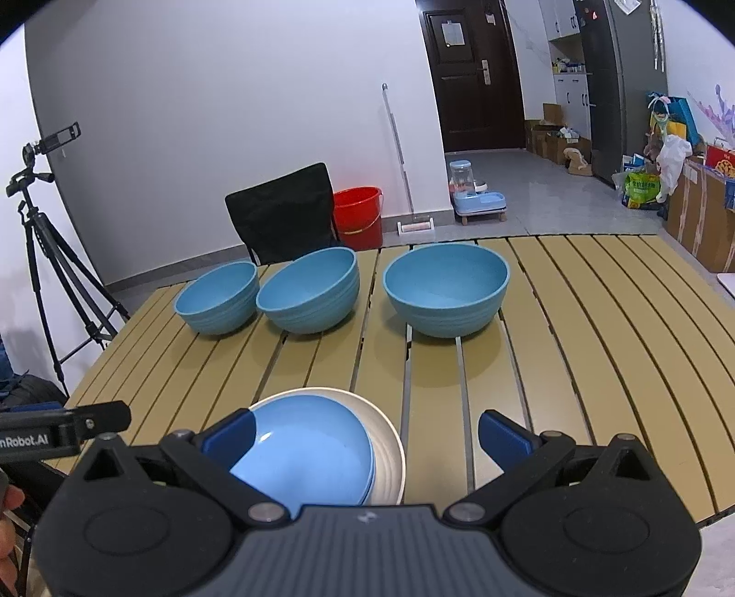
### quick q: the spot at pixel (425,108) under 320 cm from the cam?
Yes

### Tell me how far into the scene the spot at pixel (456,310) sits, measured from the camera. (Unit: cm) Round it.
32 cm

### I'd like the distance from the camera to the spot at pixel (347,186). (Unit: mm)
1761 mm

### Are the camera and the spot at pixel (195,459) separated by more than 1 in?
Yes

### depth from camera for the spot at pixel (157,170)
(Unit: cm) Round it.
174 cm

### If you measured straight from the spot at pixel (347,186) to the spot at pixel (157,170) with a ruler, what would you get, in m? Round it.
1.30 m

